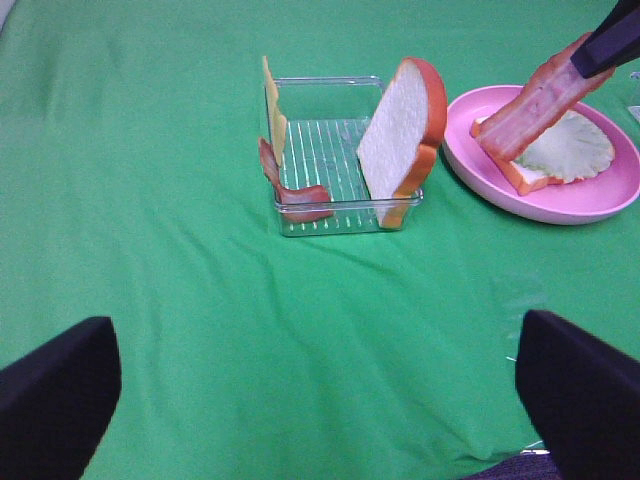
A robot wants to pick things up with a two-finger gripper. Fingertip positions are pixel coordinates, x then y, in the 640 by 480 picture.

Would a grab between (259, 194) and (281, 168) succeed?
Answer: No

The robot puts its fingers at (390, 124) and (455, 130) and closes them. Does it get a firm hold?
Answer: Yes

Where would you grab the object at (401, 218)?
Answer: [[249, 179], [292, 183]]

